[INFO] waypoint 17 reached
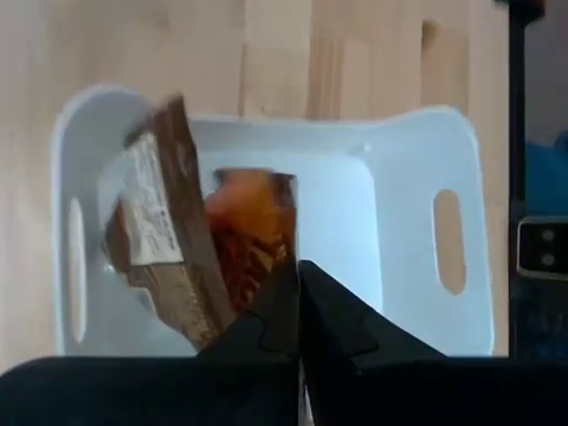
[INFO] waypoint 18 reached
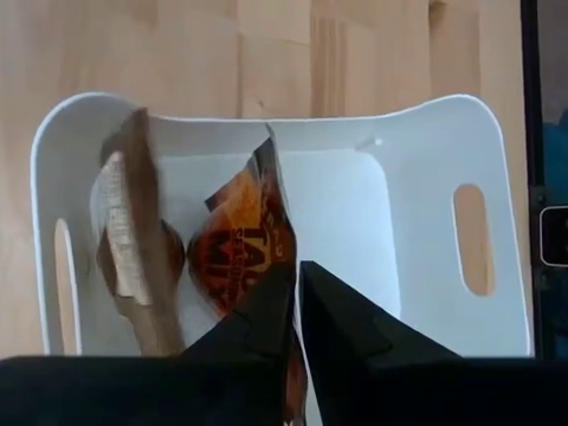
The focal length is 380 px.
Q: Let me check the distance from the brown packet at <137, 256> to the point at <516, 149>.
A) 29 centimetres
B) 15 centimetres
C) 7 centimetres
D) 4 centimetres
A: A)
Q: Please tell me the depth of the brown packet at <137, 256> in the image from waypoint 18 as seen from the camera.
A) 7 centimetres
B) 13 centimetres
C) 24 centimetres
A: B)
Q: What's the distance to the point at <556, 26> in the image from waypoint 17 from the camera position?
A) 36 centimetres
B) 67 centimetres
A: A)
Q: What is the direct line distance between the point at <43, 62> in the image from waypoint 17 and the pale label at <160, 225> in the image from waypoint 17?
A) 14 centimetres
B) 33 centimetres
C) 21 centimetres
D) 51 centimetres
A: A)
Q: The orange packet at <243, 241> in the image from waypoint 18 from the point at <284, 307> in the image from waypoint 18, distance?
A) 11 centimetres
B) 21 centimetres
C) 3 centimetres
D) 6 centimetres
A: D)
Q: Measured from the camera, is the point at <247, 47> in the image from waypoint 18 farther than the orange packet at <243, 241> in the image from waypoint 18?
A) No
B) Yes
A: B)
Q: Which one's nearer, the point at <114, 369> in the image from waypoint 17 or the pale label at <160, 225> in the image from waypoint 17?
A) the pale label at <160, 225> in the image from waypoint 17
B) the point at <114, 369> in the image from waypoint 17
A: B)
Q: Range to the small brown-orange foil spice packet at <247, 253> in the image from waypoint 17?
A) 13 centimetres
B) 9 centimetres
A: A)
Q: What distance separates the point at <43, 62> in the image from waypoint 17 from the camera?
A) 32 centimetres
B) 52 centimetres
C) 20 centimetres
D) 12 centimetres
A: C)
